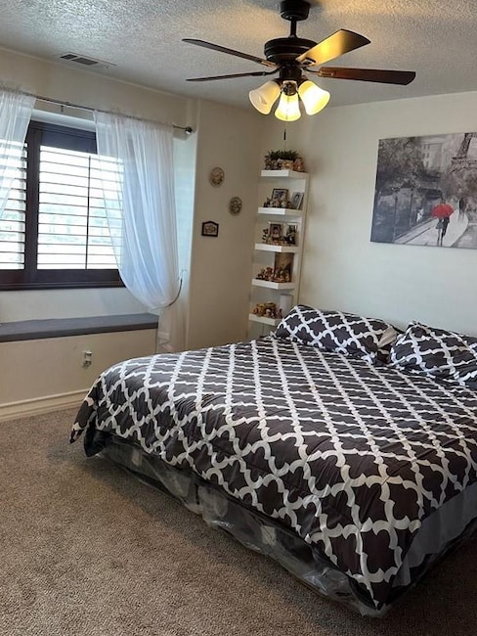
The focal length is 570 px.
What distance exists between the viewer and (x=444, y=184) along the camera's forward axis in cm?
391

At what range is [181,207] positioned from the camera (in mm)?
4672

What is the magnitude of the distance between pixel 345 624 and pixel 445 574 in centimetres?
62

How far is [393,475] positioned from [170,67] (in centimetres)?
287

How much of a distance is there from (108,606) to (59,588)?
23cm

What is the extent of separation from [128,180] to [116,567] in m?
2.76

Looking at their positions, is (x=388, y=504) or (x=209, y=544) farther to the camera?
(x=209, y=544)

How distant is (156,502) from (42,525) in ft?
1.88

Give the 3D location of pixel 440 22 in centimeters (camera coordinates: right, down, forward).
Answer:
(96, -140, 261)

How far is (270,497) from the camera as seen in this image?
8.06 ft

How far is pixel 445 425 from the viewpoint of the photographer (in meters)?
2.71

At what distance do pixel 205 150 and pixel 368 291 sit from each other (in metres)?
1.74

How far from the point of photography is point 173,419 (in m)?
2.89

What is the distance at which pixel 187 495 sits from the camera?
115 inches

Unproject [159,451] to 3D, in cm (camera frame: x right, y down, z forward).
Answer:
(-40, 68, 292)

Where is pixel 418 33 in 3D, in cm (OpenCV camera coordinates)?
(91, -143, 277)

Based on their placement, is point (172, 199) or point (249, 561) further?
point (172, 199)

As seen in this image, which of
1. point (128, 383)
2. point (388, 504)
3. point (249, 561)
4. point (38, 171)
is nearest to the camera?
point (388, 504)

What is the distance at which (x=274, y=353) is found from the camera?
153 inches

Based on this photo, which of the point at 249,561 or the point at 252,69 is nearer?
the point at 249,561

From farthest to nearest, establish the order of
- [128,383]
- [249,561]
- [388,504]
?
[128,383]
[249,561]
[388,504]

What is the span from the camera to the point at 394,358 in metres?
3.76

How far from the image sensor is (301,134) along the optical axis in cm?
476
